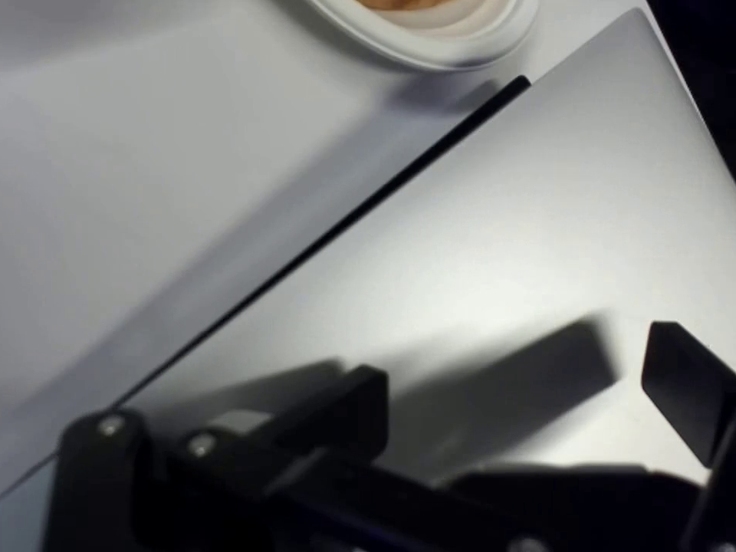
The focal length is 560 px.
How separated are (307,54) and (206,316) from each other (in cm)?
9.2

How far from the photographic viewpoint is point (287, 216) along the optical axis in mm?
171

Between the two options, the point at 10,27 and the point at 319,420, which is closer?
the point at 319,420

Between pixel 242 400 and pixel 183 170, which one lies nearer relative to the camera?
pixel 242 400

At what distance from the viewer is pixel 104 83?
0.492 feet

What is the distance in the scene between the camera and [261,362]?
0.438ft

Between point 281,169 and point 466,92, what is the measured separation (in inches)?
3.52

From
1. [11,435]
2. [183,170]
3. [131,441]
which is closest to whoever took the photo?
[131,441]

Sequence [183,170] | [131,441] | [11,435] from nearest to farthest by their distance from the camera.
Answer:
[131,441] → [11,435] → [183,170]

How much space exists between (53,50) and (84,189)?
0.119 ft

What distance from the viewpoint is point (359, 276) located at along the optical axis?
0.465 feet

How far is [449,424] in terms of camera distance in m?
0.153

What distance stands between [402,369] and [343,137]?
8.2 cm

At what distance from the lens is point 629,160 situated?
168 millimetres

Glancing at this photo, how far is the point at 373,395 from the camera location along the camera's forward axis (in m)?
0.130

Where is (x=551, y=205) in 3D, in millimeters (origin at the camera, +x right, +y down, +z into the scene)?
(52, -20, 159)

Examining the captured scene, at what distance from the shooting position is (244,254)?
6.38 inches

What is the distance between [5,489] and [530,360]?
0.433ft

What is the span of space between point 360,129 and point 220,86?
48 mm

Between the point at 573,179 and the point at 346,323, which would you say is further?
the point at 573,179

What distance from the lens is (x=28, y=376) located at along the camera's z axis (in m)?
0.131

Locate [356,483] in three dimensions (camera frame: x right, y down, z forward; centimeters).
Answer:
(-0.2, 3.2, 8.8)

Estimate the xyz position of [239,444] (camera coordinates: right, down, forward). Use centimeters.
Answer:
(-2.4, 3.2, 10.7)
